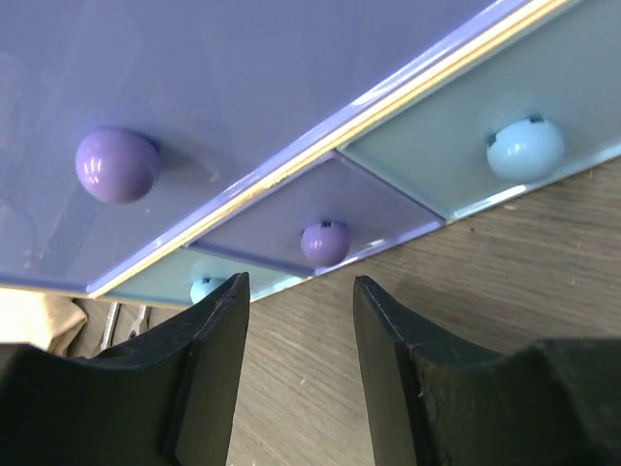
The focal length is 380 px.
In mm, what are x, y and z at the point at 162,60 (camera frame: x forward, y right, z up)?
(75, -28, 35)

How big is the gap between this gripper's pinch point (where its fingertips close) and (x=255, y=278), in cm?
5.1

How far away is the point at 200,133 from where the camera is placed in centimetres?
9.5

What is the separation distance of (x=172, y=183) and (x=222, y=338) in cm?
4.8

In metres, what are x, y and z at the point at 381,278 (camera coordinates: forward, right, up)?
(0.173, 0.035, -0.018)

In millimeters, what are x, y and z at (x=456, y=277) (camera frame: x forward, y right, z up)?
(151, 60, -16)

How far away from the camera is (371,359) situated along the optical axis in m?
0.11

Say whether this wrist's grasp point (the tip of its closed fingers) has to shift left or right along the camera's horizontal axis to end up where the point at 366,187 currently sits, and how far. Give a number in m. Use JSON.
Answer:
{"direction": "right", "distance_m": 0.022}

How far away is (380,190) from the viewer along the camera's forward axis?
126 mm

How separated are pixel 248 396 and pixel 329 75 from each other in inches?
7.22

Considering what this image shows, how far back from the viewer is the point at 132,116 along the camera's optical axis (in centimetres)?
8.7

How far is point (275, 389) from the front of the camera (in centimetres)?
20.1

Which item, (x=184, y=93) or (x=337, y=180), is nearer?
(x=184, y=93)

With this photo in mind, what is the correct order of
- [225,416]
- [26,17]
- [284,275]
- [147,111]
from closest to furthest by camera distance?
[26,17] → [147,111] → [225,416] → [284,275]

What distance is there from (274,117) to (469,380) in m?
0.07

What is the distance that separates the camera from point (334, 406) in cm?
17.4

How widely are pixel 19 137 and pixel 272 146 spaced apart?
61 millimetres

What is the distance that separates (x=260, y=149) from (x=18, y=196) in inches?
2.90

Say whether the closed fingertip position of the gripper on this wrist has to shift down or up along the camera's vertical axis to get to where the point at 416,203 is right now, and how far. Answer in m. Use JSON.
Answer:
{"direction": "up", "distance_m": 0.030}

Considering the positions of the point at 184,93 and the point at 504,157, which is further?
the point at 504,157

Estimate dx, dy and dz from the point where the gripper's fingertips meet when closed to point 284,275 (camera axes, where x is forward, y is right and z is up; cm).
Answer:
(4.6, -0.8, -0.2)

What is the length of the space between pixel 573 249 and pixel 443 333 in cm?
7.2

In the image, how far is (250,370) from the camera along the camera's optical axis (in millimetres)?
217

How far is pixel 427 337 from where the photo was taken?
8.4 cm

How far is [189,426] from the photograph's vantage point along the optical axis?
0.07m

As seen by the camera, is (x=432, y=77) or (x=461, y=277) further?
(x=461, y=277)

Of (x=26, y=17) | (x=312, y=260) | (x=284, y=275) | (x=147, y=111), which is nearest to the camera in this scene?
(x=26, y=17)
